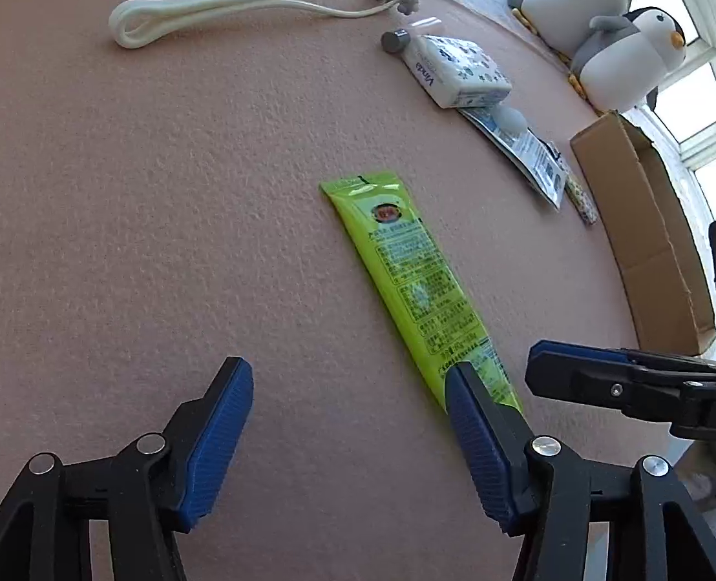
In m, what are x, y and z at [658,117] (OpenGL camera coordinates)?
(1.055, 0.574, -0.994)

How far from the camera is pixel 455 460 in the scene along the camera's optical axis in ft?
0.546

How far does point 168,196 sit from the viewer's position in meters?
0.136

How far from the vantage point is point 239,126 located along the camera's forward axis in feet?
0.527

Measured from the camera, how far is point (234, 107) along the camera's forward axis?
0.162m

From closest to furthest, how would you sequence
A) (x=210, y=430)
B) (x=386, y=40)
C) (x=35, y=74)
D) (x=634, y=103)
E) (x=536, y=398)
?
(x=210, y=430), (x=35, y=74), (x=536, y=398), (x=386, y=40), (x=634, y=103)

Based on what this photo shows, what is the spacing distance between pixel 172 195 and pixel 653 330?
39.3cm

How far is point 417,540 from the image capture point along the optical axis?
5.68 inches

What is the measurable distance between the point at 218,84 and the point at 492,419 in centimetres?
17.7

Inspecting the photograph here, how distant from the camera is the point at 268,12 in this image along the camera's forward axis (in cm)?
19.4

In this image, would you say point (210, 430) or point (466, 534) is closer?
point (210, 430)

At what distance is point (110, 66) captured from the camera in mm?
133

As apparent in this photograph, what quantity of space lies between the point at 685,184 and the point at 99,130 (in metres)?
1.529

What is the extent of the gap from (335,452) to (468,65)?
247 mm

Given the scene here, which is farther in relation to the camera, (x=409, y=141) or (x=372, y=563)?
(x=409, y=141)

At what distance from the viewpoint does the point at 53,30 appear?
0.119 m

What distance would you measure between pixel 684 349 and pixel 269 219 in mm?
363

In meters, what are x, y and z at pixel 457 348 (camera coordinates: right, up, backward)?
(0.043, -0.026, -0.170)

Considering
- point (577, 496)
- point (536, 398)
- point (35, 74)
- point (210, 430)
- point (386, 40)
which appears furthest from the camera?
point (386, 40)

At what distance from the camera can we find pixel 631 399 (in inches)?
4.84

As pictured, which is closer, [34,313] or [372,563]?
[34,313]

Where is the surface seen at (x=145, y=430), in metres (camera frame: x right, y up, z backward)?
(-0.068, -0.046, -0.109)

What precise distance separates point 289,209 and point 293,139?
0.125 feet
